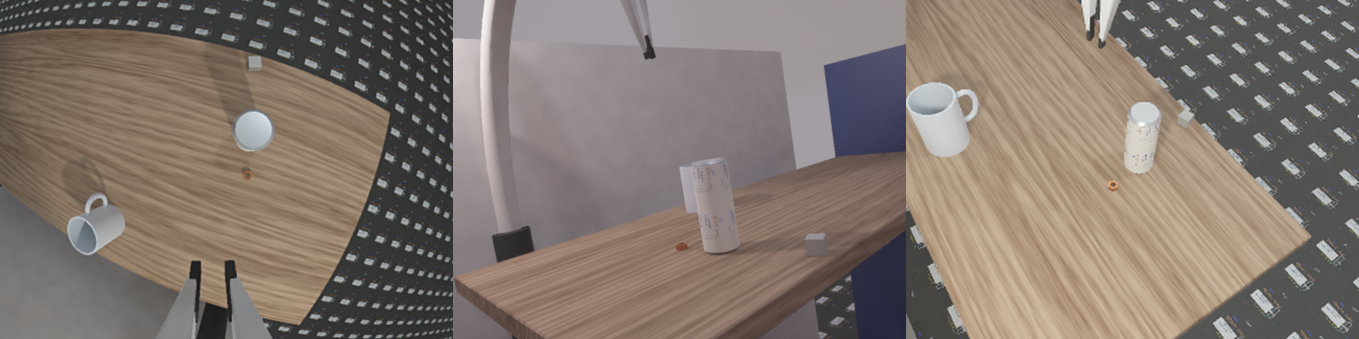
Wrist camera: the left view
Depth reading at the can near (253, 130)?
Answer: about 26.9 centimeters
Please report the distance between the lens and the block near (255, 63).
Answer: about 36.7 centimeters
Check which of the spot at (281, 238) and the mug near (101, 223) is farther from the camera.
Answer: the spot at (281, 238)
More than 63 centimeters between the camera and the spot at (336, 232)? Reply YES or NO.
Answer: NO
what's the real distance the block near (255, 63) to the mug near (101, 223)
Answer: about 40.8 centimeters
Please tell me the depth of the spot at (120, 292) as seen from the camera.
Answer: about 58.0 centimeters
